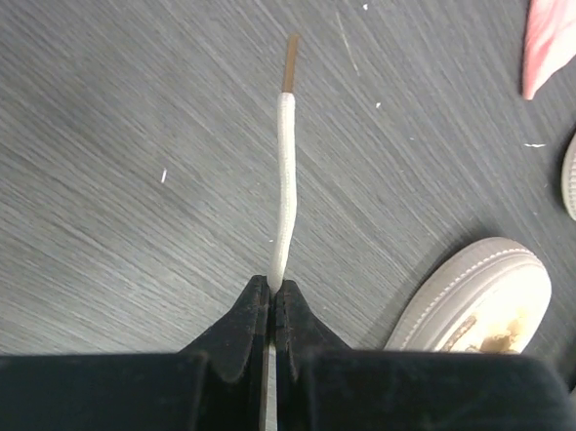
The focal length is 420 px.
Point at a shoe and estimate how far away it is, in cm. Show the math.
Location: (476, 307)
Edge pixels: (416, 293), (550, 296)
Apparent size = √((550 - 416)² + (296 - 293)²) = 134 px
Actual size ≈ 10.0 cm
Distance from the camera = focal length · actual size / apparent size = 420 · 10.0 / 134 = 31.3 cm
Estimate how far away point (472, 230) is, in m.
0.331
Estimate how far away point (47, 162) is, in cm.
19.6
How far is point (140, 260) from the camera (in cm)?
22.8
